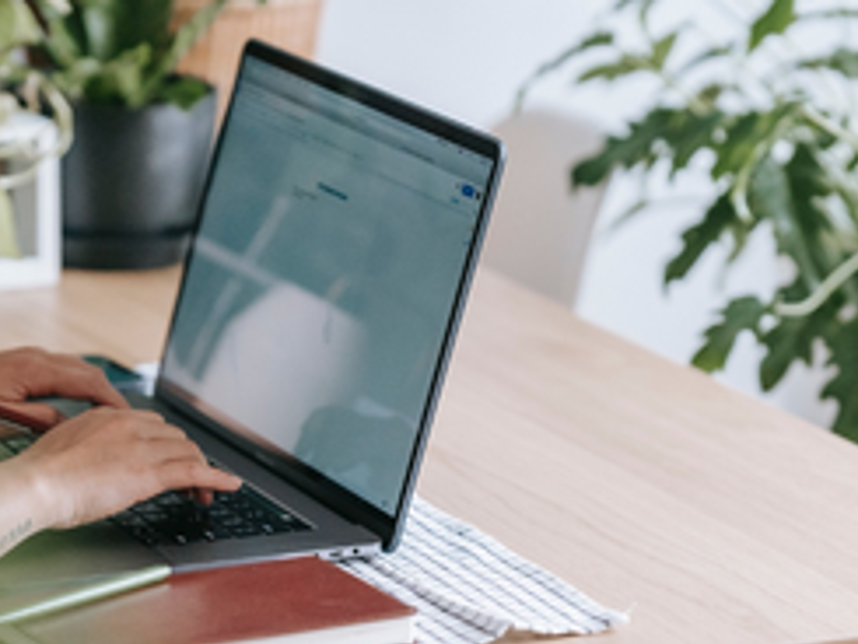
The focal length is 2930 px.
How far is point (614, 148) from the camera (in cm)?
244.2
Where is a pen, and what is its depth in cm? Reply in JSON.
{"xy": [64, 600], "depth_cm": 148.5}
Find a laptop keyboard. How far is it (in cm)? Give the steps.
Location: (208, 519)
Edges: (113, 519), (302, 519)
Size in the image = 302 - 113 = 189 px
Physical size ≈ 10.6 cm
Distance = focal length × physical size / size in the image = 2930 × 10.6 / 189 = 164.3 cm
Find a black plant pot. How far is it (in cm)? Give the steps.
Location: (134, 183)
Edges: (85, 264), (208, 92)
Size in the image = √((208 - 85)² + (264 - 92)²) = 211 px
Physical size ≈ 17.3 cm
Distance = focal length × physical size / size in the image = 2930 × 17.3 / 211 = 240.2 cm
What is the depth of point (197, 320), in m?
1.890
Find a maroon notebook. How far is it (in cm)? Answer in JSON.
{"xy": [215, 628], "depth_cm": 147.0}
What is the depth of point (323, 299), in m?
1.744
